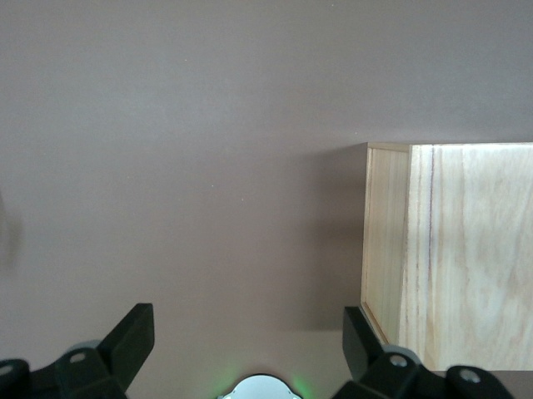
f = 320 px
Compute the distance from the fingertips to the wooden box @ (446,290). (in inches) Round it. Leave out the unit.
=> 16
